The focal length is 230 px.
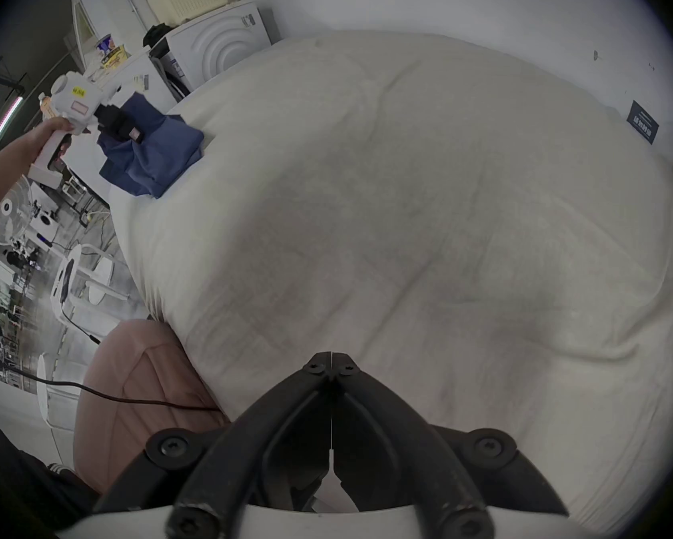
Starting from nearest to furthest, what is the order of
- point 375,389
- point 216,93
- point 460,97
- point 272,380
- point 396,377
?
point 375,389
point 396,377
point 272,380
point 460,97
point 216,93

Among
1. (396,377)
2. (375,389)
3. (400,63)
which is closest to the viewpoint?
(375,389)

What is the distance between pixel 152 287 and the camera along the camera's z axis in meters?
0.25

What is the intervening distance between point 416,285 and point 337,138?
0.670 ft

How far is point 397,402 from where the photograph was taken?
0.225 ft

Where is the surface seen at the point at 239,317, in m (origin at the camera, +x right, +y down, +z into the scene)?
(-0.089, 0.045, 0.194)

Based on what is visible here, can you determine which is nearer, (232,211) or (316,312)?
(316,312)

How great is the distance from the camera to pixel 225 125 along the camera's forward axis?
0.35 meters

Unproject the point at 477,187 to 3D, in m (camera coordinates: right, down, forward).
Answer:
(0.142, -0.079, 0.191)

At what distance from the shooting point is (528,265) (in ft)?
0.50

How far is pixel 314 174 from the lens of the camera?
237 millimetres

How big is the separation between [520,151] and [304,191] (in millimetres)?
275

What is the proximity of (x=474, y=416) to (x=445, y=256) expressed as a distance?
128mm

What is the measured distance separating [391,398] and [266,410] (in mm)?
43

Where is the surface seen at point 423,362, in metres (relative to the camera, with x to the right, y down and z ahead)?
(0.061, 0.066, 0.145)

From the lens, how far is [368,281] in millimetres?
178

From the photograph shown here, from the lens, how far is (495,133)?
21.3 cm

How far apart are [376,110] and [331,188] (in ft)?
0.52

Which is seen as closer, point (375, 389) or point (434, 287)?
point (375, 389)

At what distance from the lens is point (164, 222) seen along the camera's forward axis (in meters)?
0.28

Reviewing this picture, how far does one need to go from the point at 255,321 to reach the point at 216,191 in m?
0.19

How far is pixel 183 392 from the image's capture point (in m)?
0.19

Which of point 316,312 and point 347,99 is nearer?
point 316,312
